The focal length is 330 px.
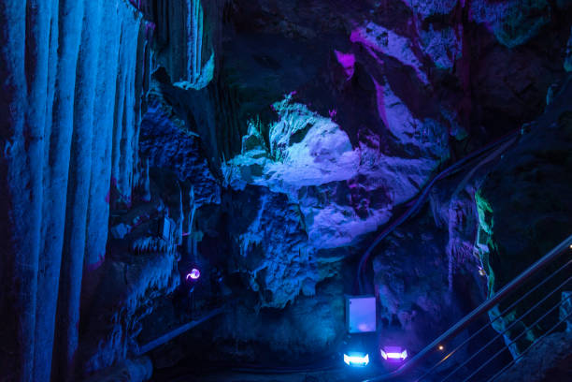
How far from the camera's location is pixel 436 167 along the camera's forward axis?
637 cm

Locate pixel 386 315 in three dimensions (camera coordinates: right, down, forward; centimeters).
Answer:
(216, 268, 711)

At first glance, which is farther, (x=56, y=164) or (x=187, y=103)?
(x=187, y=103)

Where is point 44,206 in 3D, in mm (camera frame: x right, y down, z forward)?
(-1336, 85, 1831)

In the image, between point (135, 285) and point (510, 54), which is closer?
point (135, 285)

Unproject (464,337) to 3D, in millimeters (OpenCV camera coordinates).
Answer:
(3122, 2564, 5805)

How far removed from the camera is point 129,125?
103 inches

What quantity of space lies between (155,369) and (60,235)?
241 inches

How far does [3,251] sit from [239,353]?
22.5ft

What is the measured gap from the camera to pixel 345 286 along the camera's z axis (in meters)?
7.93

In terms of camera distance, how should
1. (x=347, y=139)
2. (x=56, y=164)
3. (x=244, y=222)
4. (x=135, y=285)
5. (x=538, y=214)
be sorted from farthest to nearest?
(x=244, y=222) > (x=347, y=139) > (x=538, y=214) > (x=135, y=285) > (x=56, y=164)

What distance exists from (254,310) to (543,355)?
6.60 meters

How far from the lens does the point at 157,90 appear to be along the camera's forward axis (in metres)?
5.89

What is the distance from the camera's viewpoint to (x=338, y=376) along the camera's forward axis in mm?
6961

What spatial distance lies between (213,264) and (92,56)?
6.07m

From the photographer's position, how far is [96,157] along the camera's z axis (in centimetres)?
224

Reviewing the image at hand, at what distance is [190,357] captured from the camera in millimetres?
7402

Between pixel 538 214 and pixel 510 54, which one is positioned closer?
pixel 538 214

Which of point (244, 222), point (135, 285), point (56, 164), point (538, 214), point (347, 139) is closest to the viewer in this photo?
point (56, 164)

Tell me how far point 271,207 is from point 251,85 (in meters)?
3.10

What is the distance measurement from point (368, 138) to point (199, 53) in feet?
11.0

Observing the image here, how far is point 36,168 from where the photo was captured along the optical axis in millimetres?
1730

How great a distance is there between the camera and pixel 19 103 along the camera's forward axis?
5.35 ft
